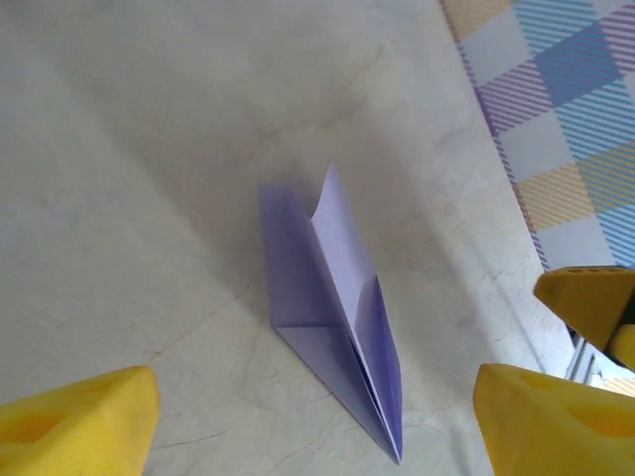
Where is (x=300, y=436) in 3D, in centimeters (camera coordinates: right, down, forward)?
(-0.7, 11.0, 21.5)

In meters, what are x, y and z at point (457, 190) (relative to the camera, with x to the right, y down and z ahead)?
(0.169, -0.056, 0.451)

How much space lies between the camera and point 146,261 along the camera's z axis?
18.5cm

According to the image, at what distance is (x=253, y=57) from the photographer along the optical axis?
27.6 cm

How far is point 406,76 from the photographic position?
0.44m

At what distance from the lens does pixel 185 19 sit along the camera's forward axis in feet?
0.80

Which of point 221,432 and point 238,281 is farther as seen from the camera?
point 238,281

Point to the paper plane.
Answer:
(332, 293)

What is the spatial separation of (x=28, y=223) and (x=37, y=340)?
47 mm

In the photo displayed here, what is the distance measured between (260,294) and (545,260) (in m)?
0.60

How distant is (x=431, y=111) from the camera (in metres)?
0.46

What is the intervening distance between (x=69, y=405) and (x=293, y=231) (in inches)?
7.45

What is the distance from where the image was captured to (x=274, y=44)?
0.970 feet

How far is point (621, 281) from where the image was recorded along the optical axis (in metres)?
0.25

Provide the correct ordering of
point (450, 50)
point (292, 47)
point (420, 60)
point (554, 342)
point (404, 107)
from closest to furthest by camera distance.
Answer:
point (292, 47)
point (404, 107)
point (420, 60)
point (554, 342)
point (450, 50)

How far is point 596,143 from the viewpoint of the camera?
57.0 cm

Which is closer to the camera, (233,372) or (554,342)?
(233,372)

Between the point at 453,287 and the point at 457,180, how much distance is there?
143 mm
